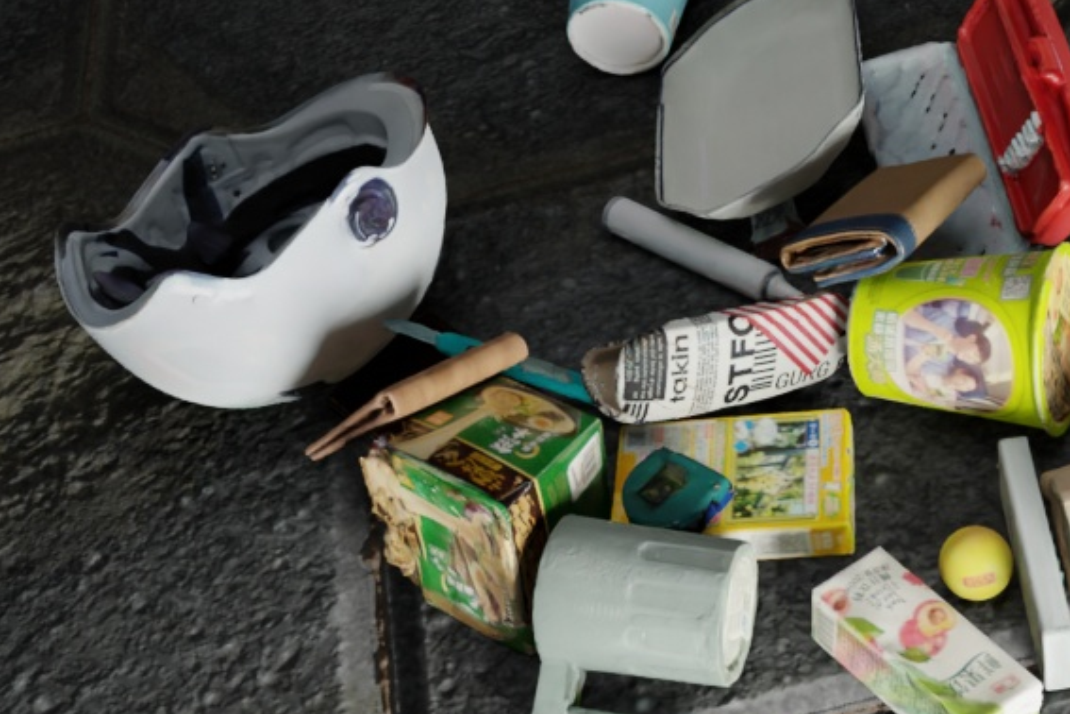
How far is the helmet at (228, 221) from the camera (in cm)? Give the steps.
Edges: (68, 312), (447, 177)
Actual size across the line of sight ≈ 26.0 cm
Size in the image = sqrt((447 - 68)^2 + (312 - 177)^2) = 402 px
Focal length ≈ 1730 px
Distance from the camera = focal length * actual size / size in the image = 1730 * 26.0 / 402 = 111.9 cm
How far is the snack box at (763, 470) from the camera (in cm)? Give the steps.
Edges: (615, 493), (855, 481)
Actual size across the line of sight ≈ 14.1 cm
Size in the image = sqrt((855 - 615)^2 + (493 - 481)^2) = 240 px
Distance from the camera = focal length * actual size / size in the image = 1730 * 14.1 / 240 = 101.6 cm
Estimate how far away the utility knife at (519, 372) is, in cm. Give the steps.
Edges: (387, 324), (589, 390)
Actual size across the line of sight ≈ 13.2 cm
Size in the image = sqrt((589 - 387)^2 + (390 - 324)^2) = 213 px
Distance from the camera = focal length * actual size / size in the image = 1730 * 13.2 / 213 = 107.2 cm
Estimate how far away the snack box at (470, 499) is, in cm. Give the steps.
Edges: (550, 396), (429, 604)
Actual size across the line of sight ≈ 13.8 cm
Size in the image = sqrt((550 - 429)^2 + (604 - 396)^2) = 241 px
Distance from the camera = focal length * actual size / size in the image = 1730 * 13.8 / 241 = 99.1 cm
